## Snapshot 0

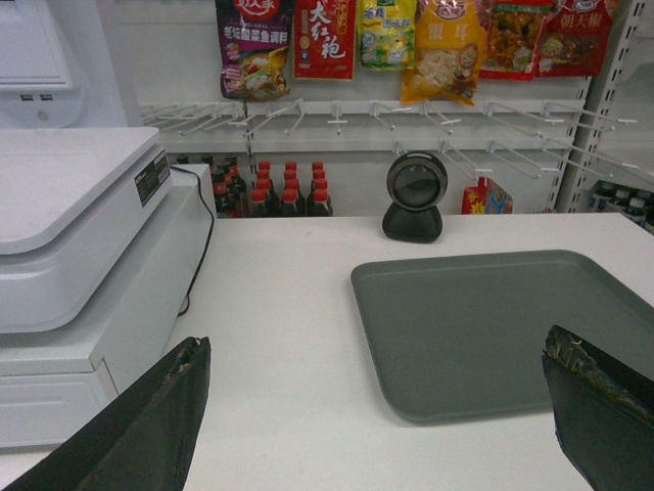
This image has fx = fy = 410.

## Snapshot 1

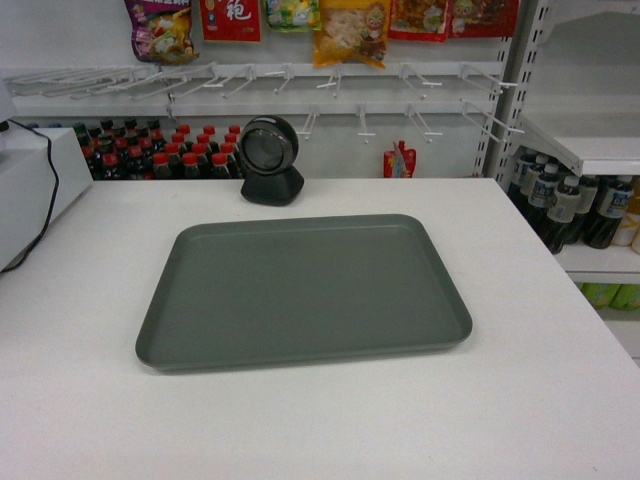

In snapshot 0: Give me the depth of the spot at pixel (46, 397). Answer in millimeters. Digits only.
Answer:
299
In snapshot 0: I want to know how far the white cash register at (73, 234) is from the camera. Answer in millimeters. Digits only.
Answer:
299
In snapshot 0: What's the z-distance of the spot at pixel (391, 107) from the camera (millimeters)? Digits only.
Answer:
1036
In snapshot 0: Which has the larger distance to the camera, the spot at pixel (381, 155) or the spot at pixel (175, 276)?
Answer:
spot at pixel (381, 155)
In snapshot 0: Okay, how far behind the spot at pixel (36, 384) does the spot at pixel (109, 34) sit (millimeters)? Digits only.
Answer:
214
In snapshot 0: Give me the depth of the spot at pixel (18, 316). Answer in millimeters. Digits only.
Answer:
273
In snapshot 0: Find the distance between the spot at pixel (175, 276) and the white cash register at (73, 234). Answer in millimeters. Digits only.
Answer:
177
